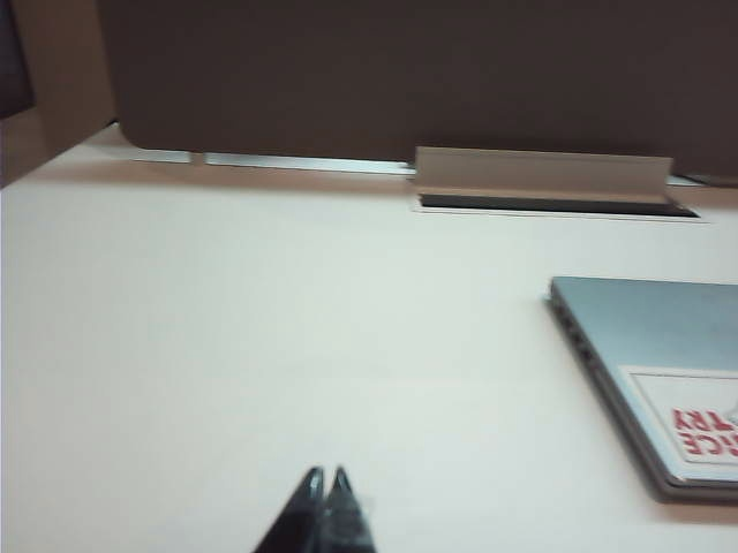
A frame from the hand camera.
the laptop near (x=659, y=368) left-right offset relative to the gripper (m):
right: 0.200
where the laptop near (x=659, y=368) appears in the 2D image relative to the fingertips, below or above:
above
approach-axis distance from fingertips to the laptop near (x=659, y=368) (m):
0.224
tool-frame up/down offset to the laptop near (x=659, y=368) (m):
down: 0.151
